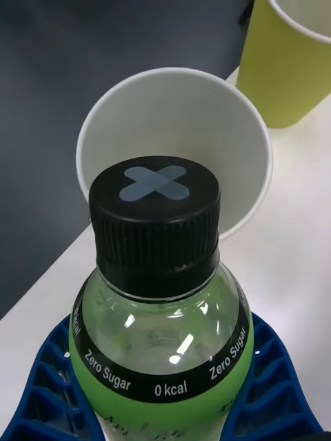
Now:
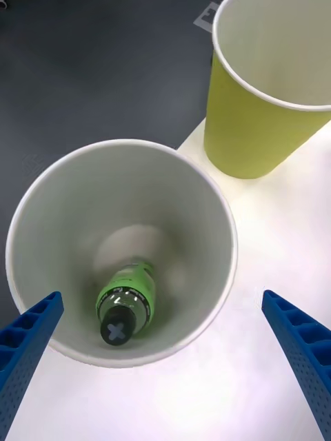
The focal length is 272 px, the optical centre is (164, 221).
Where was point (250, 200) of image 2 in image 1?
[279, 147]
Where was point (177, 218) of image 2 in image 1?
[214, 154]
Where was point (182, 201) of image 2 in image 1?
[222, 133]
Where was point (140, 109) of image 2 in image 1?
hidden
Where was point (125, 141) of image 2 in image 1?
[178, 69]
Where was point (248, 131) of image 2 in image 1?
[285, 71]
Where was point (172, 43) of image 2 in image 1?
[199, 1]
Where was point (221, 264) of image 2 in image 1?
[259, 180]
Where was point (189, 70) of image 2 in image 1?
[215, 30]
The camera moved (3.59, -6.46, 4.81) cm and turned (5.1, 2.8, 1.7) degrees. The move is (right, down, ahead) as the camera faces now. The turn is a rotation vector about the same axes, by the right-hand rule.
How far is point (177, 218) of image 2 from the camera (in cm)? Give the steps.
Same point in image 1: (214, 154)
Lens distortion: small
Corrected for the turn = (214, 154) rotated by (-5.1, -2.8, -1.7) degrees = (198, 178)
Disparity in y = 178 - 218 = -40 px
Pixels from centre = 178 - 221 = -43 px
Depth = (focal length * move down - pixels from centre * move ahead) / disparity = (272 * (-6.46) - (-43) * 4.81) / (-40) = (-1757.12 - (-206.83)) / (-40) = -1550.29 / (-40) = 38.8 cm
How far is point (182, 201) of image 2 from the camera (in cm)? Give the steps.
Same point in image 1: (222, 133)
Lens distortion: small
Corrected for the turn = (222, 133) rotated by (-5.1, -2.8, -1.7) degrees = (205, 158)
Disparity in y = 158 - 201 = -43 px
Pixels from centre = 158 - 221 = -63 px
Depth = (focal length * move down - pixels from centre * move ahead) / disparity = (272 * (-6.46) - (-63) * 4.81) / (-43) = (-1757.12 - (-303.03)) / (-43) = -1454.09 / (-43) = 33.8 cm
